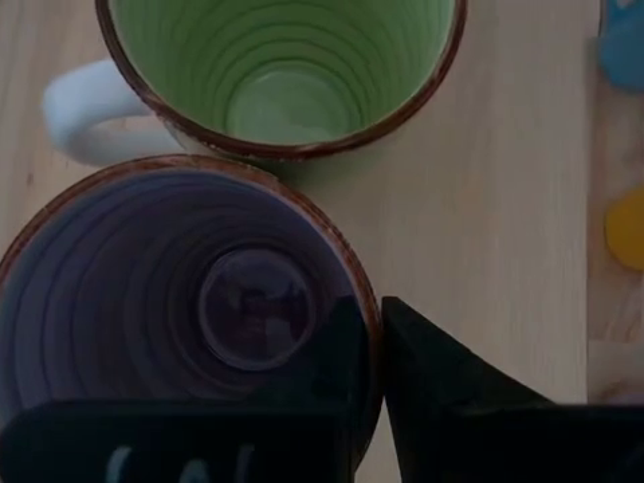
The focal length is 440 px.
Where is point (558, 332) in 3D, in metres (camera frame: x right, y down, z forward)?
(0.112, 0.043, 0.201)

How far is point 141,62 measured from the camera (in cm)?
10.3

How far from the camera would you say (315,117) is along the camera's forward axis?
0.187 m

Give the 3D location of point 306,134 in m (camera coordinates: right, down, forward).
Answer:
(-0.006, -0.045, 0.187)

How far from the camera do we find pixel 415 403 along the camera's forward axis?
2.89 inches

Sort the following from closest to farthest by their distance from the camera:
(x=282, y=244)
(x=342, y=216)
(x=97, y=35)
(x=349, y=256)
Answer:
(x=349, y=256), (x=282, y=244), (x=342, y=216), (x=97, y=35)

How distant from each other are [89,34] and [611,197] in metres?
0.454

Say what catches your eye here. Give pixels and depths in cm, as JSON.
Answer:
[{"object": "lilac mug", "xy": [172, 309], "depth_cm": 14.5}, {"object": "green mug", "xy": [279, 67], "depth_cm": 18.7}]

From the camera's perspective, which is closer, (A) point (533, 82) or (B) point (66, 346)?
(B) point (66, 346)

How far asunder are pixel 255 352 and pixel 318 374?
91mm

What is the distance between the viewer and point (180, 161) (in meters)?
0.094

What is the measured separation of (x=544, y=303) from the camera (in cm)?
20.2

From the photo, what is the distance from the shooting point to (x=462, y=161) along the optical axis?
208mm

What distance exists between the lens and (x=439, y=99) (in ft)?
0.693

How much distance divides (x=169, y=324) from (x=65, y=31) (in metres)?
0.319

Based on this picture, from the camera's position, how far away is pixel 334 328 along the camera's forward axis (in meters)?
0.086

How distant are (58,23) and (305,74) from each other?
27.5cm

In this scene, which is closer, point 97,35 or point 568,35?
point 568,35
